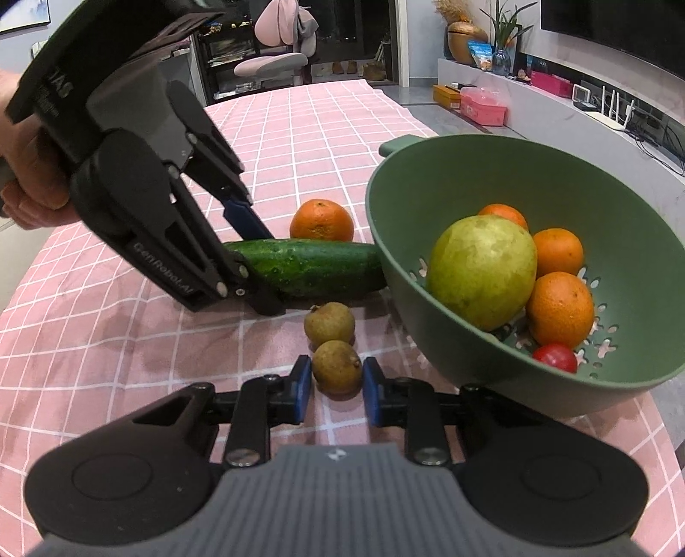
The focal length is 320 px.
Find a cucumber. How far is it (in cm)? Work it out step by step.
Position in the image: (324, 269)
Endpoints: (303, 298), (306, 239)
Apparent size = √((306 - 303)² + (298 - 239)²) = 59 px
Real size ≈ 3.7 cm
Distance from the camera = focal length · real size / apparent size = 320 · 3.7 / 59 = 20.1 cm
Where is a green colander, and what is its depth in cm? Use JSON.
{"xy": [433, 182], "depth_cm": 20.1}
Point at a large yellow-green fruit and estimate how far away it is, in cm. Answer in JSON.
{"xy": [483, 262], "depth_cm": 14.7}
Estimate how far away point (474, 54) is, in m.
1.59
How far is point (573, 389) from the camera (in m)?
0.08
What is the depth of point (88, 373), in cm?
18.0
